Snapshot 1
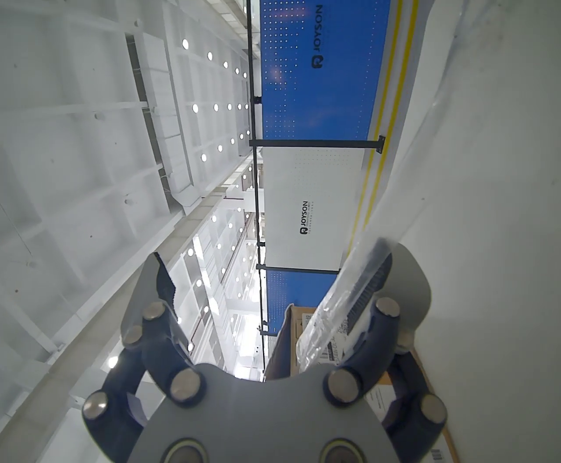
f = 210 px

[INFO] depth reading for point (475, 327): 17.1 cm
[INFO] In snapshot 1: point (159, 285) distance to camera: 9.4 cm
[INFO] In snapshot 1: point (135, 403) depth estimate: 6.7 cm
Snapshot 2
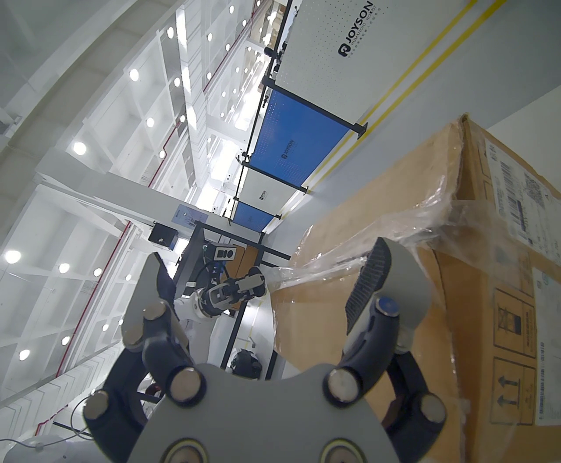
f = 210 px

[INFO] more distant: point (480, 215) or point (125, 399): point (480, 215)
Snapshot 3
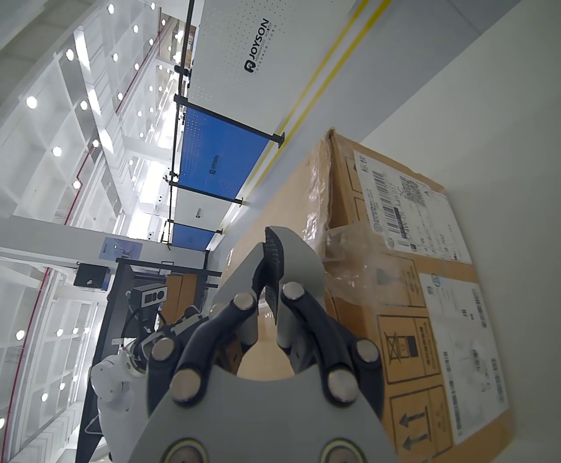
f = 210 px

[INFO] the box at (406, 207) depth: 14.6 cm
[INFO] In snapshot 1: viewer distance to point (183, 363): 6.4 cm
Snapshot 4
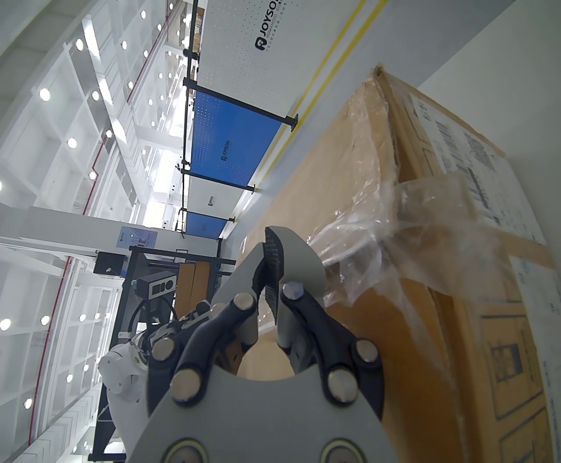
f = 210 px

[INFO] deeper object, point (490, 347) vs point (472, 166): point (472, 166)
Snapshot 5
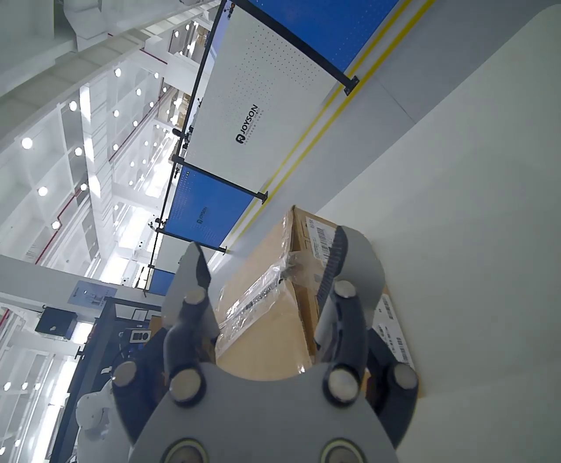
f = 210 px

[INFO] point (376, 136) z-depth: 126.1 cm
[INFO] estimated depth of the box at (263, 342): 24.0 cm
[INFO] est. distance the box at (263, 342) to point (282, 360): 3.9 cm
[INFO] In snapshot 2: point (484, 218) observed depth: 10.8 cm
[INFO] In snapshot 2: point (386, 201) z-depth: 19.1 cm
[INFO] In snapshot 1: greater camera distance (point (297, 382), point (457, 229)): point (457, 229)
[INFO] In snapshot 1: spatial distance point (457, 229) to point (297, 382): 23.5 cm
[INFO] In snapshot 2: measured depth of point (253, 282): 40.1 cm
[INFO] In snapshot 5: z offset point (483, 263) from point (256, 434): 16.8 cm
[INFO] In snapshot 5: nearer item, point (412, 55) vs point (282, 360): point (282, 360)
